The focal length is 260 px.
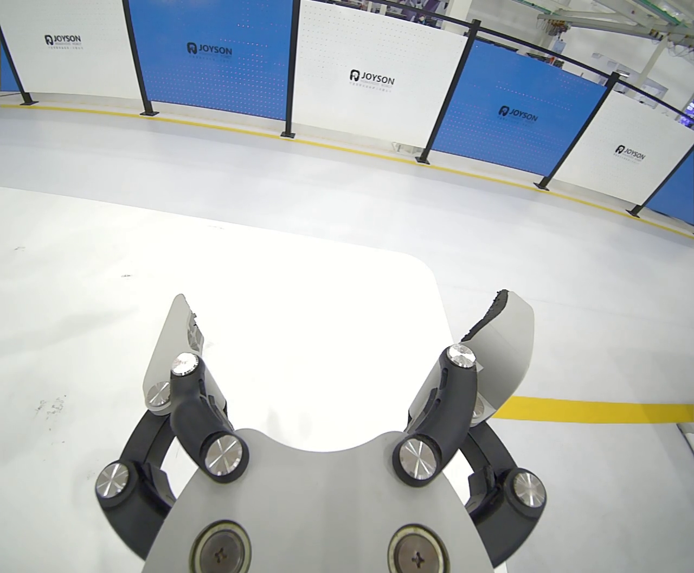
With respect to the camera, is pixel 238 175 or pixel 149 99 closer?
pixel 238 175

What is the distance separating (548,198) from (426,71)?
1.896 metres

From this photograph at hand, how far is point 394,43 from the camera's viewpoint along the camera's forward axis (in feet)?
6.486

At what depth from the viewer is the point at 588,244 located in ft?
6.927

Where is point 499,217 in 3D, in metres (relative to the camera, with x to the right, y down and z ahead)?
(1.447, -0.531, 2.142)

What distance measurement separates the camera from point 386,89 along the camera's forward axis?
2.206 meters

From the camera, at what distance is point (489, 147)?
256.9 centimetres

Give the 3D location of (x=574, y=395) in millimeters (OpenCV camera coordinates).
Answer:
(1148, 539, 1116)

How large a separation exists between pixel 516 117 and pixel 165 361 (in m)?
3.352

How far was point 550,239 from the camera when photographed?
6.715ft

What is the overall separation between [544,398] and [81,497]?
1.506 meters

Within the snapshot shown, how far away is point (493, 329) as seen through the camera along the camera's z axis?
87 mm

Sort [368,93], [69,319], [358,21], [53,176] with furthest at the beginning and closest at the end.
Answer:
[368,93]
[358,21]
[53,176]
[69,319]

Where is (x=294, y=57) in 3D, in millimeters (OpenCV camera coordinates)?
(-287, -1836, 2077)

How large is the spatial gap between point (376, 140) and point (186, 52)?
180.2 centimetres

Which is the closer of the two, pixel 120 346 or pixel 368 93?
pixel 120 346

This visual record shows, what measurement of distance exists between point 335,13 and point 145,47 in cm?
163.5

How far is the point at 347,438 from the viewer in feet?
0.785

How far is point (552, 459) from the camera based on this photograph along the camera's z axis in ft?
3.005

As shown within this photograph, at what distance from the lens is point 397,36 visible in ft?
6.379

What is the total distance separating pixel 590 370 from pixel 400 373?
1.613 metres

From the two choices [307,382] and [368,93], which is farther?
[368,93]

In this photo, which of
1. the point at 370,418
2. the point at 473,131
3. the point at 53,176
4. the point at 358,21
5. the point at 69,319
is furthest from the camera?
the point at 473,131
